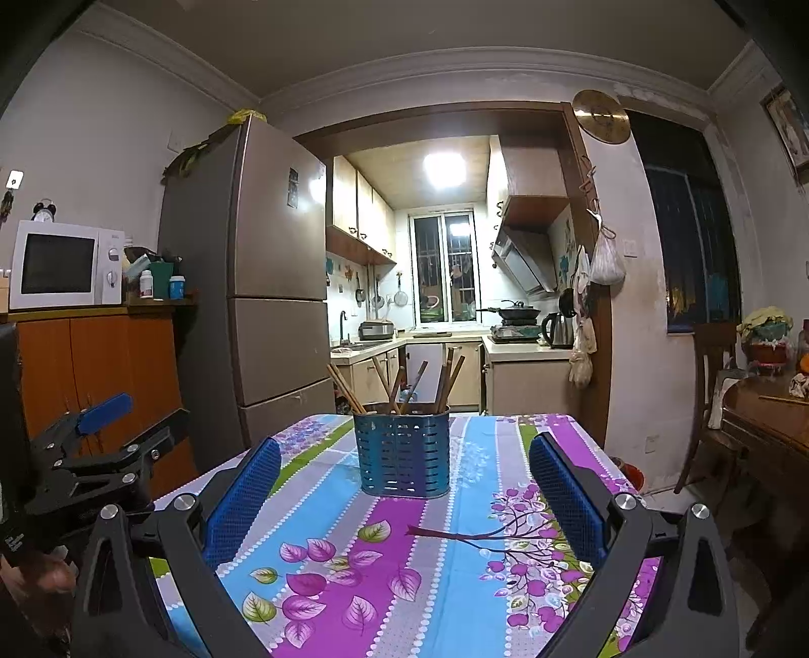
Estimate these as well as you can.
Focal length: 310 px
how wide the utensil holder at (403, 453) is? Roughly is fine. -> approx. 6 inches
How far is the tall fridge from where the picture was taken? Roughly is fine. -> approx. 34 inches
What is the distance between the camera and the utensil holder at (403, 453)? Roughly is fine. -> approx. 17 inches
